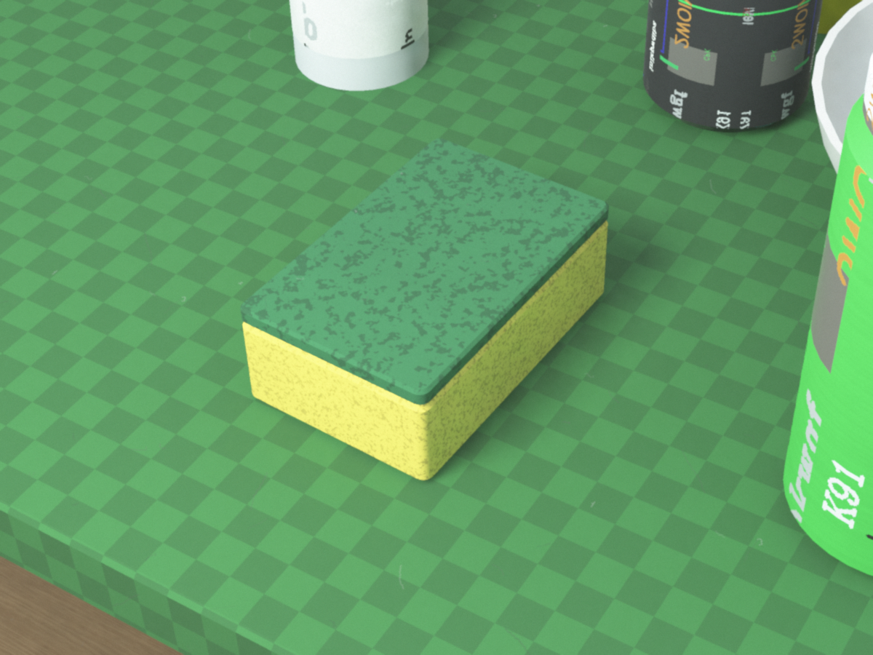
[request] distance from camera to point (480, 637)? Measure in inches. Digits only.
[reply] 17.2
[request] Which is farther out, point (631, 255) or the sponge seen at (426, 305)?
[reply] point (631, 255)
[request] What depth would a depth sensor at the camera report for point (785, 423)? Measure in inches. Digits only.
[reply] 19.5
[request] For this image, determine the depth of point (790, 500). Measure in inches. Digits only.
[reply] 18.1
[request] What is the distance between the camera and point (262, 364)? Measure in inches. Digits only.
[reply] 19.4
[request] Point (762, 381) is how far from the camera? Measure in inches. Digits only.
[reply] 20.0
